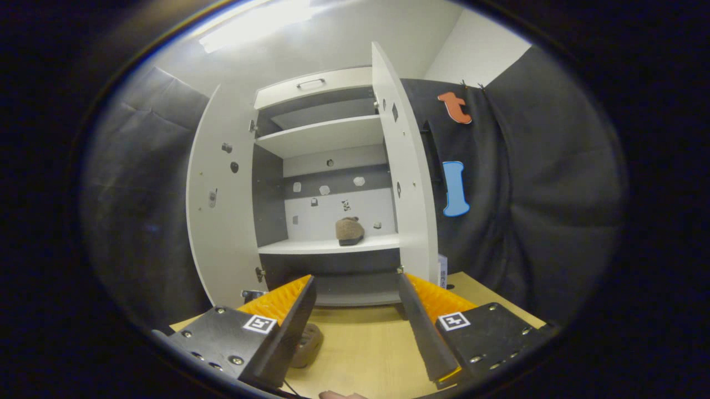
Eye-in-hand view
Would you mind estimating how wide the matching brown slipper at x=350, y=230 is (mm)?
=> 91
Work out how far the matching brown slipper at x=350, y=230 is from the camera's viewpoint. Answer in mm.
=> 513
